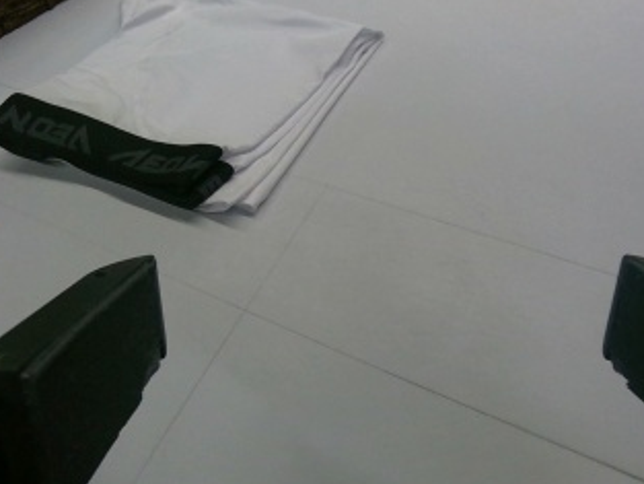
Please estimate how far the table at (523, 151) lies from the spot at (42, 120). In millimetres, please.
310 millimetres.

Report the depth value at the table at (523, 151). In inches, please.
10.8 inches.

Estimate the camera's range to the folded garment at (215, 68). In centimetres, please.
34.9 centimetres.

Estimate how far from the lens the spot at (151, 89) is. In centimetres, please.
33.5 centimetres.

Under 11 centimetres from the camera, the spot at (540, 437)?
No.

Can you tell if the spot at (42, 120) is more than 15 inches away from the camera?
No.

